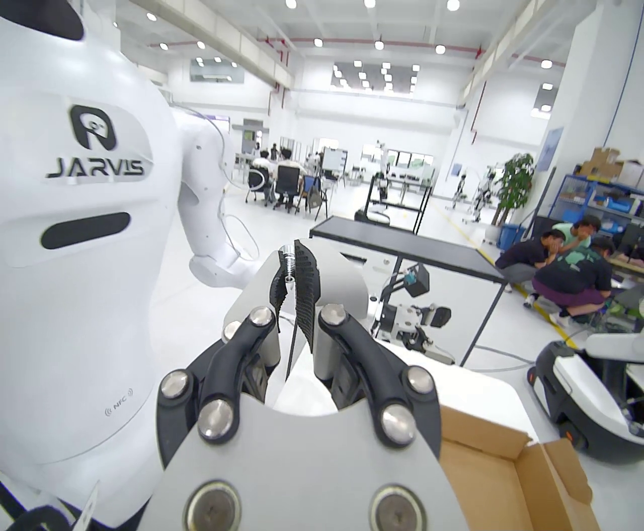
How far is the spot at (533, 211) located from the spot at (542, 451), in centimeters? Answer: 503.0 centimeters
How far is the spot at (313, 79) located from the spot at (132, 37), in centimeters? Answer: 438.9 centimeters
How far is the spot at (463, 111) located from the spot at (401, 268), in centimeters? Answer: 717.8 centimeters
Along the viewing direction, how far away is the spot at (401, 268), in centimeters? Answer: 94.9 centimeters
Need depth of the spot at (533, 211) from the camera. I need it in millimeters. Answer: 3927 millimeters
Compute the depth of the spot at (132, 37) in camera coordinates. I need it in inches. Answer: 207.6 inches
